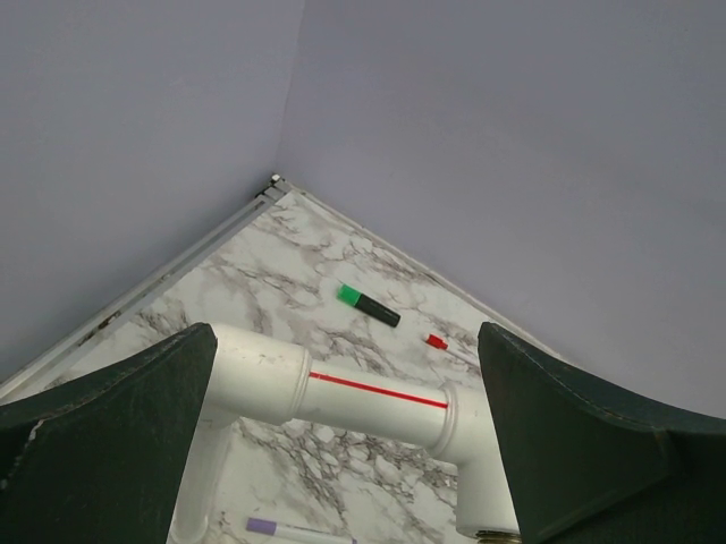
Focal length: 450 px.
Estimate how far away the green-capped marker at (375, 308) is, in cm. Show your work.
Actual span ≈ 10.5 cm
Endpoints: (339, 290), (399, 320)
Span in the image = √((399 - 339)² + (320 - 290)²) = 67 px
Distance from the camera = focal length · actual span / span in the image = 450 · 10.5 / 67 = 70.5 cm
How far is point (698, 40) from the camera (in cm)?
44.6
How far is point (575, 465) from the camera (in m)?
0.081
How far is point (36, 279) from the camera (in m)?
0.472
